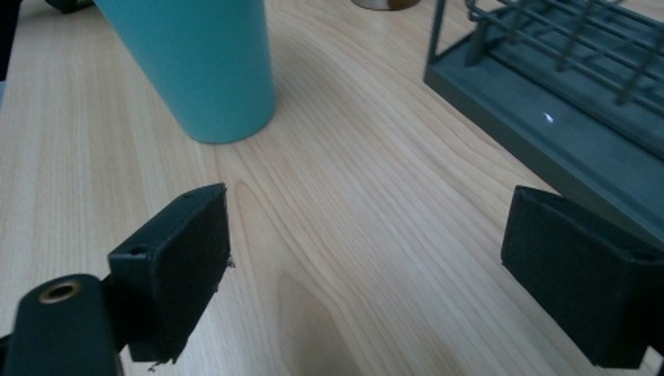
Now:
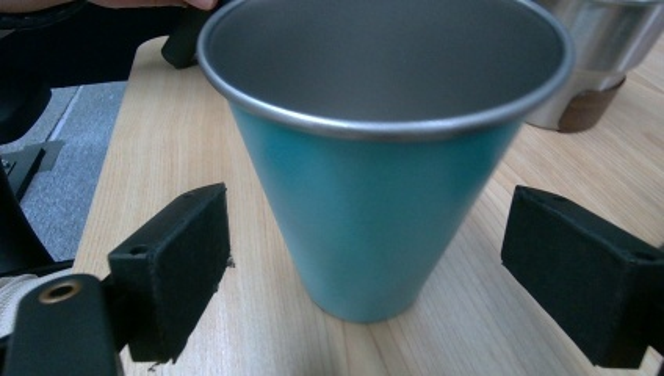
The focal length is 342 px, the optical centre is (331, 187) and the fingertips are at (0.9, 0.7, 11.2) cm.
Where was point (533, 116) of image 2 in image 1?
[371, 2]
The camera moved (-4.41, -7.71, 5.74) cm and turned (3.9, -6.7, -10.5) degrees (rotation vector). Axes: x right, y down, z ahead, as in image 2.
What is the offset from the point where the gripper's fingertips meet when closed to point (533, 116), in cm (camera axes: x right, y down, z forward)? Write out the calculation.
Same point in image 1: (371, 2)
Lens distortion: small
Corrected for the turn = (371, 2) rotated by (-3.9, 6.7, 10.5) degrees = (441, 40)
Disparity in x = 441 − 533 = -92 px
Pixels from centre = 441 − 331 = 110 px
Depth = (focal length × move right − pixels from centre × move ahead) ÷ disparity = (342 × (-4.41) − 110 × 5.74) ÷ (-92) = (-1508.22 − 631.4) ÷ (-92) = -2139.62 ÷ (-92) = 23.3 cm
Right of the camera ≈ 13.9 cm
Down from the camera ≈ -4.9 cm
Offset = (right, down, depth) − fingertips = (13.9, -4.9, 23.3) − (0.9, 0.7, 11.2) = (13.0, -5.6, 12.1) cm
If I closed now, would that point be between the fingertips? no
